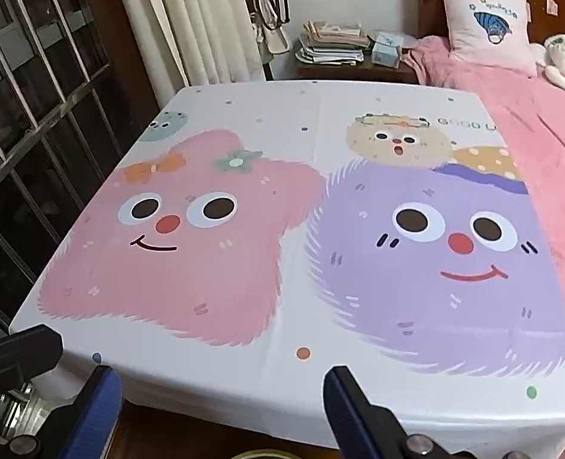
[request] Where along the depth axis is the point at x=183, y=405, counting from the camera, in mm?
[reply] 352
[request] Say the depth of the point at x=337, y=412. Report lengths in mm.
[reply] 107
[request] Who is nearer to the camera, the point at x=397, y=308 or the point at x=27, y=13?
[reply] point at x=397, y=308
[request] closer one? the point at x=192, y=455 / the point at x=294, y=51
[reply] point at x=192, y=455
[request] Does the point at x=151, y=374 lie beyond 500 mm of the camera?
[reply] nope
